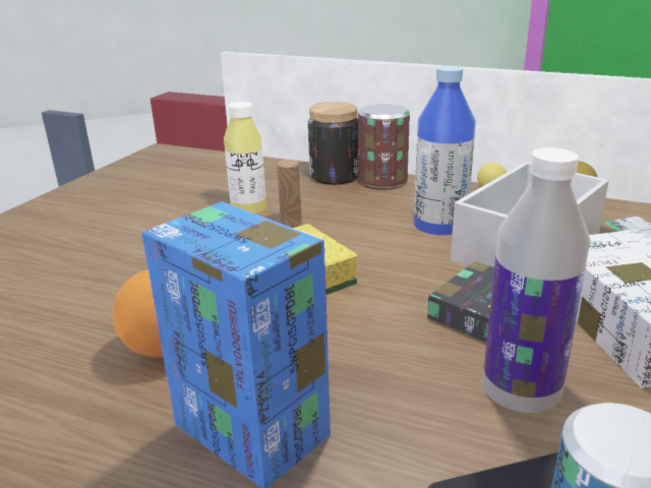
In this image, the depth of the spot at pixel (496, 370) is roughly 19 in.
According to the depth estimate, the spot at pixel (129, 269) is 28 in from the camera.
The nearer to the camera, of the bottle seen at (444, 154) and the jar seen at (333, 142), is the bottle.
